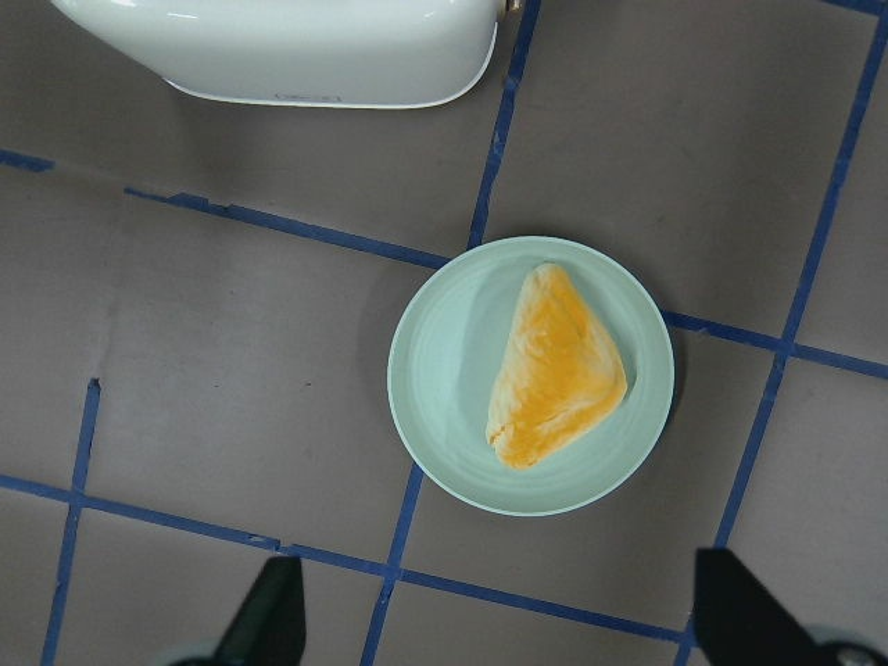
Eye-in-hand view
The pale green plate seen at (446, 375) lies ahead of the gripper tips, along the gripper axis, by 12 in.
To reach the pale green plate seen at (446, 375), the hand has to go left.
